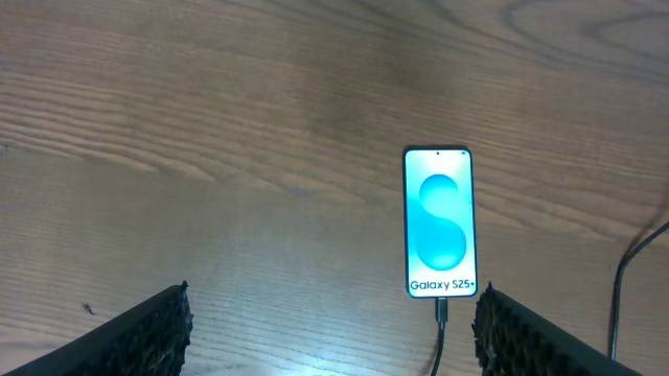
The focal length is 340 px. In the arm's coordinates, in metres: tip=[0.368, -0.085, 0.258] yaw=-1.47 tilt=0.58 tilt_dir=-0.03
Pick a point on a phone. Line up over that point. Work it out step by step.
Phone: pixel (440, 226)
Where the gripper would land: (314, 250)
Offset right in the image ≈ 0.132 m
Offset up in the image ≈ 0.027 m
Image right, in the arm's axes = (cos(yaw), sin(yaw)) = (cos(-1.47), sin(-1.47)) = (0.101, -0.995)
Image up, in the arm's axes = (-sin(yaw), cos(yaw)) = (0.995, 0.101)
Move = offset right × image right + offset up × image up = 0.132 × (0.101, -0.995) + 0.027 × (0.995, 0.101) = (0.040, -0.129) m
Goal = tip + move = (0.368, -0.085) + (0.040, -0.129) = (0.408, -0.214) m
Length of the move = √(0.040² + (-0.129)²) = 0.135 m
Lined up already (within 0.02 m)? 0.135 ≥ 0.02, so no
